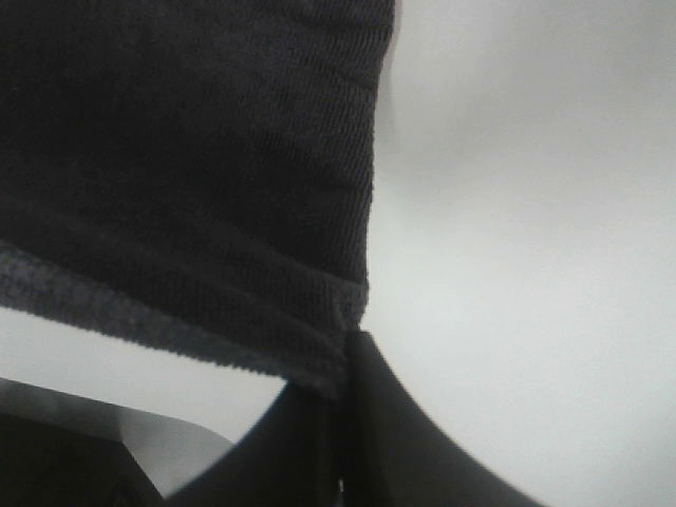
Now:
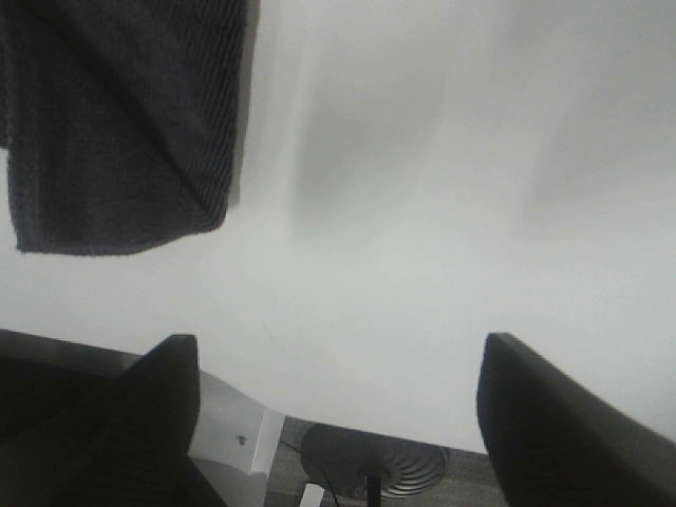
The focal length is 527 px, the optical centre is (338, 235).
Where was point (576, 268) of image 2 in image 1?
[531, 345]
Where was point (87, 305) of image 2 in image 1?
[118, 367]
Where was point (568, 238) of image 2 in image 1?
[523, 319]
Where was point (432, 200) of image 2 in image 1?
[413, 285]
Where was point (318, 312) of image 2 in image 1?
hidden
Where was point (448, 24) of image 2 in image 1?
[423, 158]
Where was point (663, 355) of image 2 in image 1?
[610, 423]
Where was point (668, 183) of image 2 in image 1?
[597, 278]
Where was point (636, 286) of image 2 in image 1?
[581, 362]
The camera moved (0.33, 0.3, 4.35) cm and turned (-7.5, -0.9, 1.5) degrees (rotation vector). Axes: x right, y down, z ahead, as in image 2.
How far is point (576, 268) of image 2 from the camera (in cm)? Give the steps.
Match in image 1: (531, 345)
Lens distortion: small
With the camera's turn undone = (531, 345) rotated by (7.5, 0.9, -1.5) degrees = (539, 270)
Shift in x = 539 − 576 = -37 px
Pixels from centre = 539 − 338 = 201 px
Depth = (focal length × move right − pixels from centre × move ahead) ÷ shift = (527 × 0.33 − 201 × 4.35) ÷ (-37) = (173.91 − 874.35) ÷ (-37) = -700.44 ÷ (-37) = 18.9 cm
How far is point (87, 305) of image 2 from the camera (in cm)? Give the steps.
Match in image 1: (118, 367)
Lens distortion: small
With the camera's turn undone = (118, 367) rotated by (7.5, 0.9, -1.5) degrees = (135, 300)
Shift in x = 135 − 87 = 48 px
Pixels from centre = 135 − 338 = -203 px
Depth = (focal length × move right − pixels from centre × move ahead) ÷ shift = (527 × 0.33 − (-203) × 4.35) ÷ 48 = (173.91 − (-883.05)) ÷ 48 = 1056.96 ÷ 48 = 22.0 cm
